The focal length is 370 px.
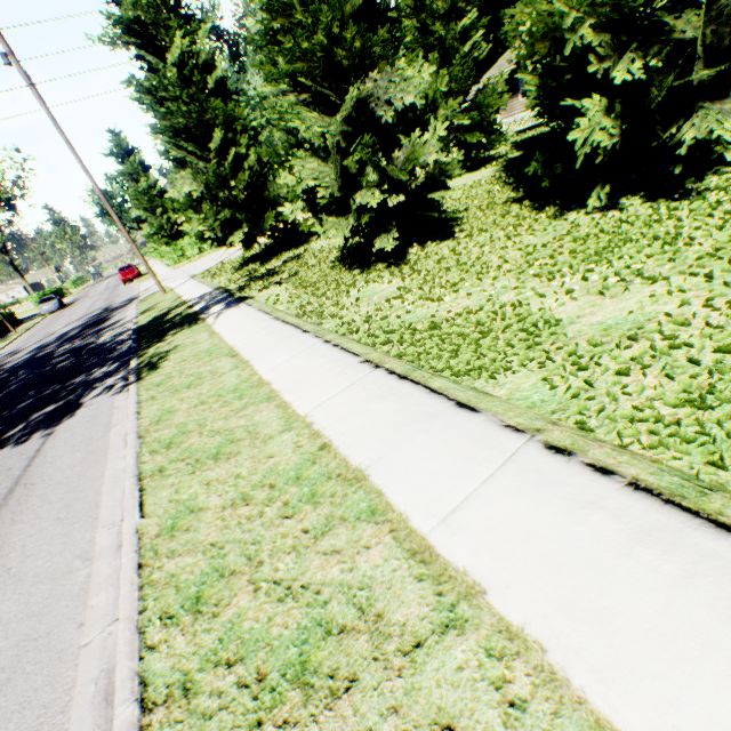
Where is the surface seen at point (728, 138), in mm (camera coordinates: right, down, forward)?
(4798, -3000, 4836)

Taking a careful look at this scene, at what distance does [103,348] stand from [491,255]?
12827mm

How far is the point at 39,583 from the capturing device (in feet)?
11.8

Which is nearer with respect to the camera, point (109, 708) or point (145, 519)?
point (109, 708)

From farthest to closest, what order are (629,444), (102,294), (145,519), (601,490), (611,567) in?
1. (102,294)
2. (145,519)
3. (629,444)
4. (601,490)
5. (611,567)

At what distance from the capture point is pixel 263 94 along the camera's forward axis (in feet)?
224

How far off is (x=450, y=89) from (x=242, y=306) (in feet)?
47.2

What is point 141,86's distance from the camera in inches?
491

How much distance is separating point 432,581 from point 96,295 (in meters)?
47.4

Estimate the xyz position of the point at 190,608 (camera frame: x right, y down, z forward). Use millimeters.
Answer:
(-1269, 1757, 2646)

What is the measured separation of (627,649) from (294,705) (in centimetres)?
168

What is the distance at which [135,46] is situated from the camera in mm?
12750

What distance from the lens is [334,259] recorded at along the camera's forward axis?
11883 millimetres

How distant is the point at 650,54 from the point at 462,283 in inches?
159

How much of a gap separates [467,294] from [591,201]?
11.5 ft

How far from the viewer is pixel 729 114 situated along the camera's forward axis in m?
5.21

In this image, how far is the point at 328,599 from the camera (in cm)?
235

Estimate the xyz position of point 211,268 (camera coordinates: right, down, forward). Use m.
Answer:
(-9.13, -5.74, 21.72)

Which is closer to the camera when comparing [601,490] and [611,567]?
[611,567]

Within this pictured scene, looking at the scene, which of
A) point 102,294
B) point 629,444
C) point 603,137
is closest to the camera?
point 629,444

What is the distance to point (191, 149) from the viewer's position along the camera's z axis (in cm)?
1374

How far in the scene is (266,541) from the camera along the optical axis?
9.57ft

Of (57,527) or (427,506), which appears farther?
(57,527)
